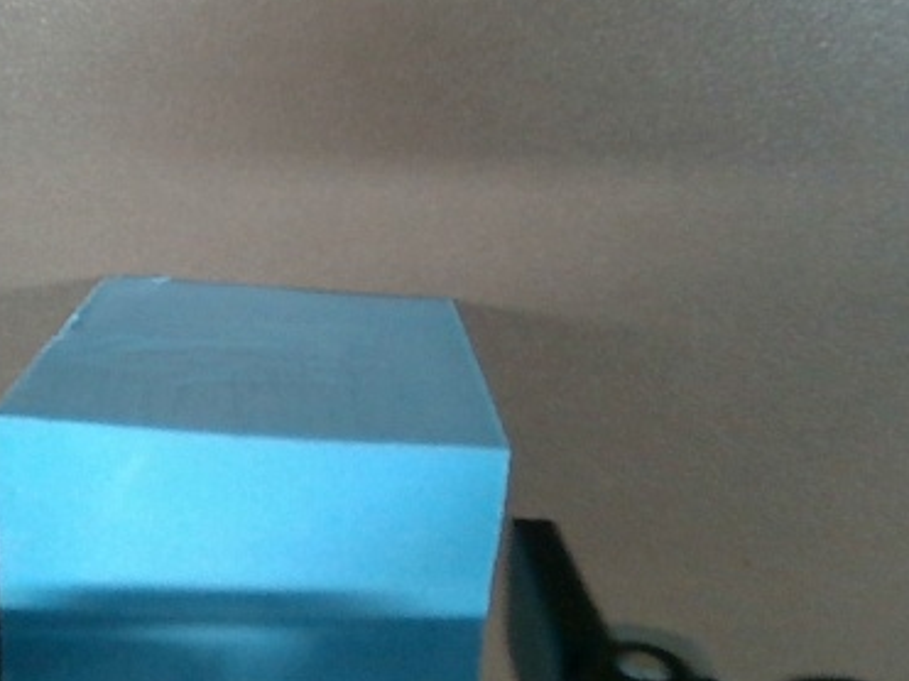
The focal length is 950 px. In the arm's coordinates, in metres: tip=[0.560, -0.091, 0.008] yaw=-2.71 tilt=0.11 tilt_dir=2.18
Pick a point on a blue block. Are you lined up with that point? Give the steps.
Blue block: at (246, 552)
Spot straight below the gripper: (276, 555)
Gap right in the image: about 0.000 m
Gap up in the image: about 0.035 m
Image right, in the arm's axes = (cos(yaw), sin(yaw)) = (cos(-2.71), sin(-2.71)) = (-0.908, -0.418)
Image up, in the arm's axes = (-sin(yaw), cos(yaw)) = (0.418, -0.908)
Move = gap right * image right + gap up * image up = 0.000 * (-0.908, -0.418) + 0.035 * (0.418, -0.908) = (0.015, -0.032) m
New position = tip + move = (0.560, -0.091) + (0.015, -0.032) = (0.575, -0.123) m
Length of the move = sqrt(0.015^2 + (-0.032)^2) = 0.035 m
Lined up (within 0.02 m)? 0.035 >= 0.02, so no
